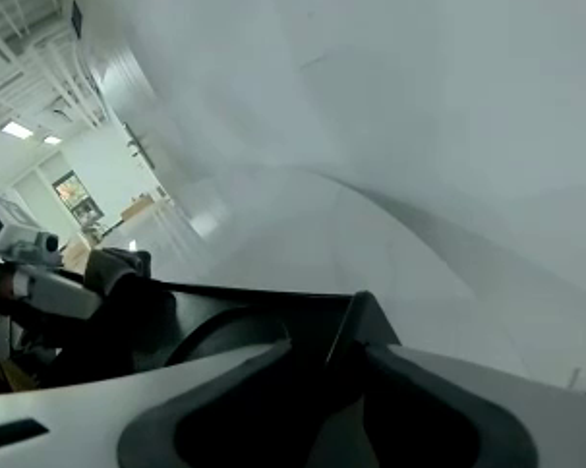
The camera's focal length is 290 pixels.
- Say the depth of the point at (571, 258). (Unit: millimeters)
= 218
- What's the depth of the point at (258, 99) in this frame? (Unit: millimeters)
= 499
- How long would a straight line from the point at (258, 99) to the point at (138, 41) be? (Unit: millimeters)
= 694
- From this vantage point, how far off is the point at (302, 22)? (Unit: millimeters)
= 303
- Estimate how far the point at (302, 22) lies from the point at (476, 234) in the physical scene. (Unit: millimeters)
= 336
